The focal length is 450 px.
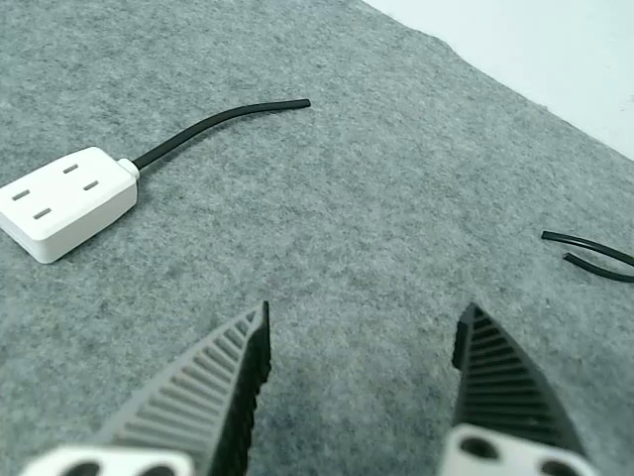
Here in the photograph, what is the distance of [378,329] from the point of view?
0.673 feet

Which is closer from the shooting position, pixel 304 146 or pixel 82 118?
pixel 82 118

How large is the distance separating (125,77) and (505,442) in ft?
0.819

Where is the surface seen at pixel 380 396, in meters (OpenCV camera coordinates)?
(0.028, 0.066, 0.188)

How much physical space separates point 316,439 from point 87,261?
115 millimetres

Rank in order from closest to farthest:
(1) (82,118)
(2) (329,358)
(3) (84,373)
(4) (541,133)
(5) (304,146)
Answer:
(3) (84,373) → (2) (329,358) → (1) (82,118) → (5) (304,146) → (4) (541,133)

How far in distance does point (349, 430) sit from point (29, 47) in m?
0.250

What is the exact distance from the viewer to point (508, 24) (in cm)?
36.3

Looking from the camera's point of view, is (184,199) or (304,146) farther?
(304,146)

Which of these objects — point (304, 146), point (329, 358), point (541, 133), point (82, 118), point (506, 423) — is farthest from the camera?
point (541, 133)

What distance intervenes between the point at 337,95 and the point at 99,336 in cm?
20.7

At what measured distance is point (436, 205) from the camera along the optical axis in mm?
266

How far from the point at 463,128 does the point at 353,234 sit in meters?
0.147

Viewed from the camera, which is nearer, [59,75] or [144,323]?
[144,323]

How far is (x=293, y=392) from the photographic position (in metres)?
0.177

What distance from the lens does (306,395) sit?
0.585 ft

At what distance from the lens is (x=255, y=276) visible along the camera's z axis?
0.660ft

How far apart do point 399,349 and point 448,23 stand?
30.3 cm

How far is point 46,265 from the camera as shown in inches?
6.93

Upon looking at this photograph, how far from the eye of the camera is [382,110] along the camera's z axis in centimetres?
30.2

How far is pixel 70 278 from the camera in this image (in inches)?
6.93

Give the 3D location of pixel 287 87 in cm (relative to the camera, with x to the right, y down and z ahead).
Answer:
(-1.7, -9.6, 28.5)

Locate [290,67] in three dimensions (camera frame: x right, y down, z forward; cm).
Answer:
(-1.6, -11.4, 29.7)
